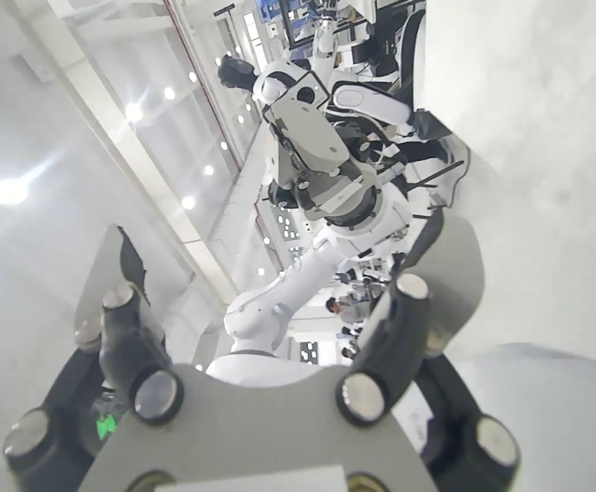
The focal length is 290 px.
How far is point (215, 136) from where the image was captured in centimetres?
616.2

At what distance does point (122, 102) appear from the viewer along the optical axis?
13.995 feet

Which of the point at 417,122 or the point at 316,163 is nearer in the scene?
the point at 316,163

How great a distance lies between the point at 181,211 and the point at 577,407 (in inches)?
223.89

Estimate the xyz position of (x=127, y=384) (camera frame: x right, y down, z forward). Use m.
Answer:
(-0.040, 0.032, 0.063)

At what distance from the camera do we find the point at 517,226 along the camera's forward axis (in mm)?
1649

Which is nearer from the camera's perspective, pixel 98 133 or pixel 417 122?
pixel 417 122

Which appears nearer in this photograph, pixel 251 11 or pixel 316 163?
pixel 316 163

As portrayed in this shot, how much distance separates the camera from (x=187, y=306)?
19.280 feet

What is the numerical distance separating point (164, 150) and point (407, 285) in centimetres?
602.4

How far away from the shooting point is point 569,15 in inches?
7.61

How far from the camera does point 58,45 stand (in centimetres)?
335.0

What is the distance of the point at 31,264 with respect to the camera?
133.48 inches

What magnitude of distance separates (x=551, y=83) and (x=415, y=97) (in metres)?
1.632

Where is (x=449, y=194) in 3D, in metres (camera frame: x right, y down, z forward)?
(1.331, -0.483, 2.492)

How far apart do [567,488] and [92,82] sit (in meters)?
5.766

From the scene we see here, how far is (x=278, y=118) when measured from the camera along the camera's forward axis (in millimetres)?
154

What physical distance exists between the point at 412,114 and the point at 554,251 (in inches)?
39.36

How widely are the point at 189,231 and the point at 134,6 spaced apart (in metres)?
4.600

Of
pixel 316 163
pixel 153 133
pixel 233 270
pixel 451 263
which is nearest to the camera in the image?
pixel 451 263

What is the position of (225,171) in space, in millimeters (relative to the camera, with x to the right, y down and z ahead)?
(-1804, -1937, 6480)

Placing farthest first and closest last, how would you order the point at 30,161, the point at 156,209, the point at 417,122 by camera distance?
the point at 156,209, the point at 30,161, the point at 417,122

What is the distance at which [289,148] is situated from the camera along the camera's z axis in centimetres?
15.9
